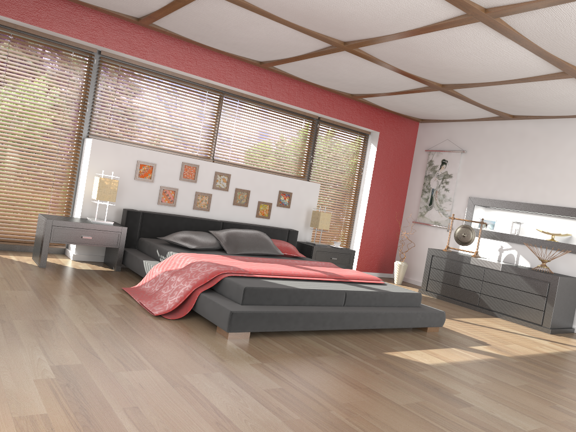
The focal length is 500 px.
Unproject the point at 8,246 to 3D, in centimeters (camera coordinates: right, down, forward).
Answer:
(-269, 29, 480)

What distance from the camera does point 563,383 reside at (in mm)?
3405

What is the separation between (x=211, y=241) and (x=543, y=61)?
330cm

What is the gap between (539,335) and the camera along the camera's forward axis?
501 centimetres

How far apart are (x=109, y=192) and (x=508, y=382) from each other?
3.67 meters

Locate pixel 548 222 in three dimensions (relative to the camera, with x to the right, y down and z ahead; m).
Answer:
(3.20, 0.08, 6.14)

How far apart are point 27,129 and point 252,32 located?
7.76 feet

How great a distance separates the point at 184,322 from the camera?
3352mm

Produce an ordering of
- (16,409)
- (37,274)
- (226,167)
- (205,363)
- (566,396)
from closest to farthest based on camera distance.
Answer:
(16,409) → (205,363) → (566,396) → (37,274) → (226,167)

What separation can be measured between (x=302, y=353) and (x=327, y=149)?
168 inches

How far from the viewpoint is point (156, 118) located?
5438mm

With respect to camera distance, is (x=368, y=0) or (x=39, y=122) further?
(x=39, y=122)

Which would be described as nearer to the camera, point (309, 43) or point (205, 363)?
point (205, 363)

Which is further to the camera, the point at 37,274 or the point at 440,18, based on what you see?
the point at 37,274

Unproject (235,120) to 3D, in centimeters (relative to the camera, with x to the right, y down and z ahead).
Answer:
(-63, -117, 608)

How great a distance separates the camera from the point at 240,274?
3672mm

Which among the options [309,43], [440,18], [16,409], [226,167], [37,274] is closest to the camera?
[16,409]

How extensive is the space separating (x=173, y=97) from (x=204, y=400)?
13.5 ft

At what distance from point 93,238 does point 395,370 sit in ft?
9.60

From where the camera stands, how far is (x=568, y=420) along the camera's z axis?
2.71 meters

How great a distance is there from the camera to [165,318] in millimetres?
3386

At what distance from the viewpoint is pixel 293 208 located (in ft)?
20.8

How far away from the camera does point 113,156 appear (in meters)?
4.97
